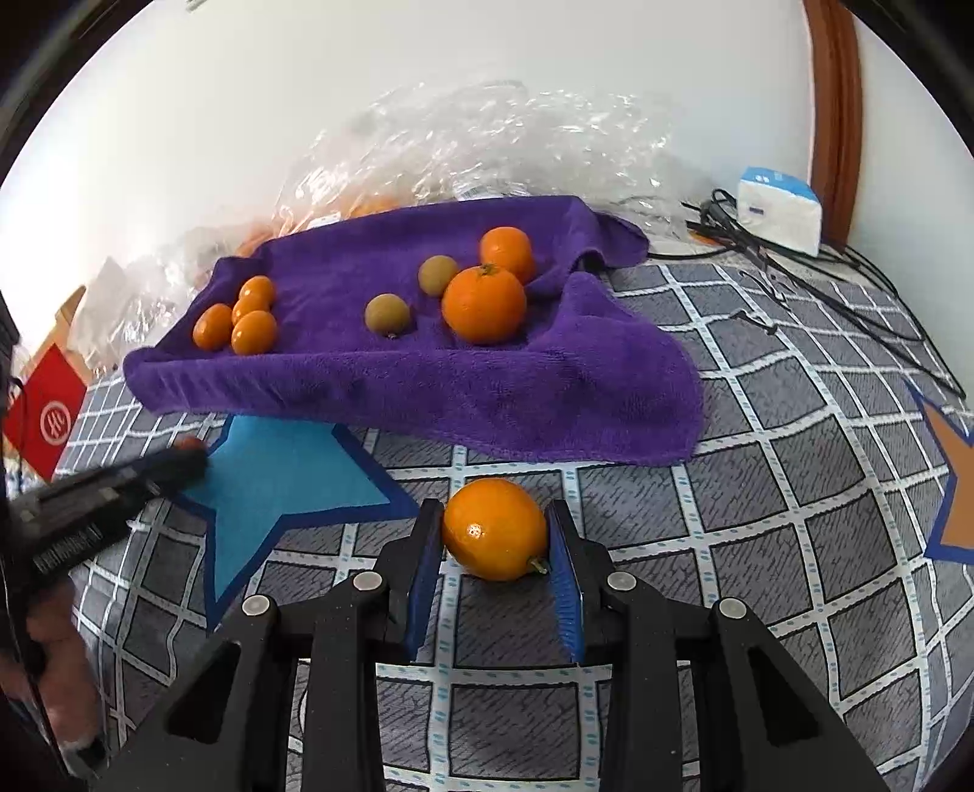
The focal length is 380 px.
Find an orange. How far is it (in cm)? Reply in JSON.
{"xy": [495, 529], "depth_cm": 10.1}
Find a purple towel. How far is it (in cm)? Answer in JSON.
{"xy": [593, 381], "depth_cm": 12.6}
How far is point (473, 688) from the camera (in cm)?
9.0
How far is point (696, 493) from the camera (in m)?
0.122
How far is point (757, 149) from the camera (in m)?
0.300
